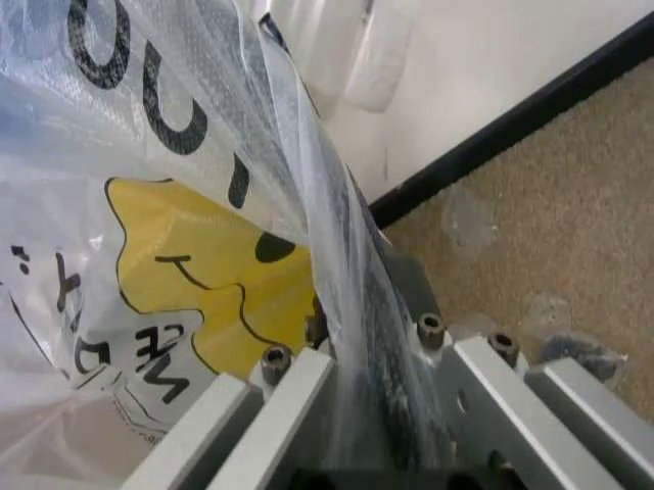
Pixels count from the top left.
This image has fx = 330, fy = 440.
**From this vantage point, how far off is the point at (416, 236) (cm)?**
about 53.3 centimetres

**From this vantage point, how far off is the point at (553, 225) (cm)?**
about 42.3 centimetres

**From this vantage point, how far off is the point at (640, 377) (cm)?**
about 33.5 centimetres

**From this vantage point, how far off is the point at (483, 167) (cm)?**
about 49.6 centimetres

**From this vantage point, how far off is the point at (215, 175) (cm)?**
about 10.7 centimetres

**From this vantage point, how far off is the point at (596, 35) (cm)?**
about 39.0 centimetres

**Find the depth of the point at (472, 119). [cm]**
about 45.3 centimetres

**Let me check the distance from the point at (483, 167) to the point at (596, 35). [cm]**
about 16.9 centimetres

